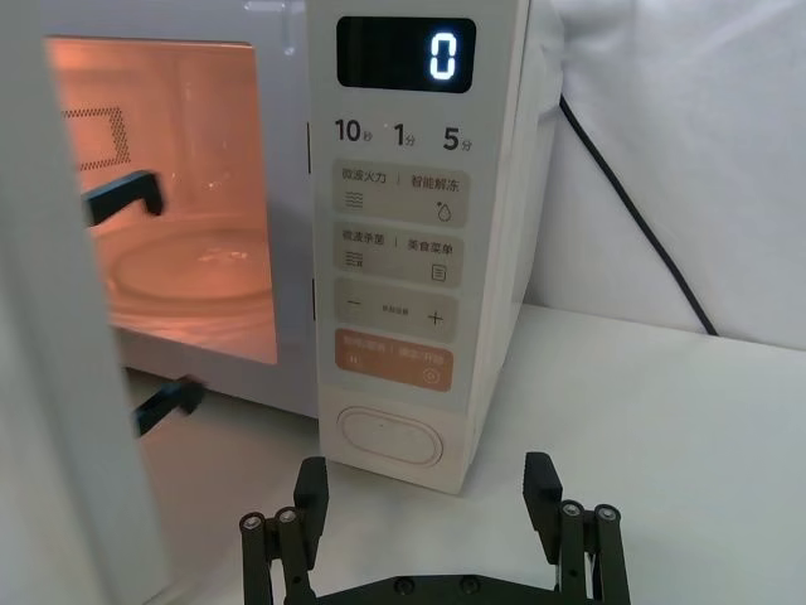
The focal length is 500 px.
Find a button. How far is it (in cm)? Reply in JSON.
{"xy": [404, 440], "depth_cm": 25.5}
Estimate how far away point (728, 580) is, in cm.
23.7
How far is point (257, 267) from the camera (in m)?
0.428
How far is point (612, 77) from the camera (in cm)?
41.3
